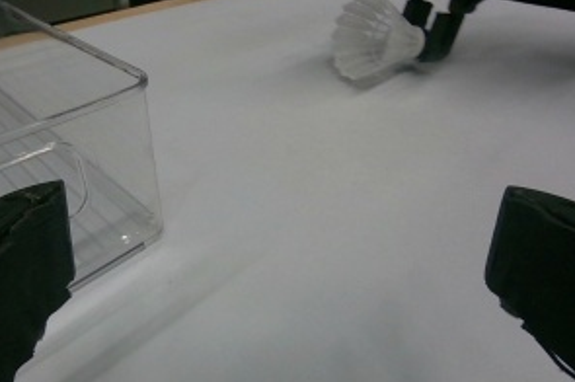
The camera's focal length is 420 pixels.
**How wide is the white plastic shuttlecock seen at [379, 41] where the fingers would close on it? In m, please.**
Around 0.059 m, I'd say.

